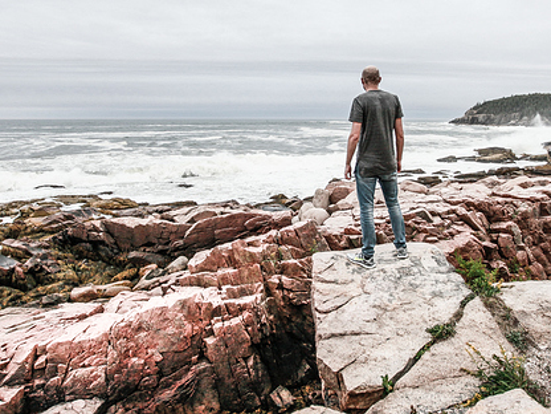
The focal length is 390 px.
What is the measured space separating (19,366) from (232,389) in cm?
255

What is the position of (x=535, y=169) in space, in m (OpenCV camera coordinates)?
(16.20, -2.43, 23.59)

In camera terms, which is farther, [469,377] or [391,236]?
[391,236]

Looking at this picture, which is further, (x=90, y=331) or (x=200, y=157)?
(x=200, y=157)

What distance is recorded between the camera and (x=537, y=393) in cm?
333

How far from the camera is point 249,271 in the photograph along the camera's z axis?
272 inches

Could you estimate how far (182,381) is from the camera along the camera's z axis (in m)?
5.23

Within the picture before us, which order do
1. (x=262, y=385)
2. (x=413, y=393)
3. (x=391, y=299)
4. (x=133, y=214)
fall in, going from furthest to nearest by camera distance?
(x=133, y=214) > (x=262, y=385) > (x=391, y=299) > (x=413, y=393)

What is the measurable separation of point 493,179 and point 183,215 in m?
11.1

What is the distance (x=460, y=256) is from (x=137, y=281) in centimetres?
720

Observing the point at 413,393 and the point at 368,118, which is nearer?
the point at 413,393

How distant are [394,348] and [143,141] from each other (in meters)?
47.6

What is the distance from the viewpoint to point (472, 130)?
76175 millimetres

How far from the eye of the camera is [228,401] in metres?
5.36

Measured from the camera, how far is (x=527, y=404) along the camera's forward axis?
305cm

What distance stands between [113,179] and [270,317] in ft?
65.7

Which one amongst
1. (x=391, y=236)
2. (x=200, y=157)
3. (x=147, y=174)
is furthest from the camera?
(x=200, y=157)

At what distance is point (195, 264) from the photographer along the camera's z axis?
7.89 metres

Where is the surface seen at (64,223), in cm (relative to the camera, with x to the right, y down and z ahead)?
(-693, 47, 1303)

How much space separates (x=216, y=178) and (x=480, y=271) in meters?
19.9

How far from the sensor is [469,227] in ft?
25.8

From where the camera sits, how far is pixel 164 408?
5072mm

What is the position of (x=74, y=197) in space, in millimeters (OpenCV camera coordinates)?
(-9359, -565, 18373)
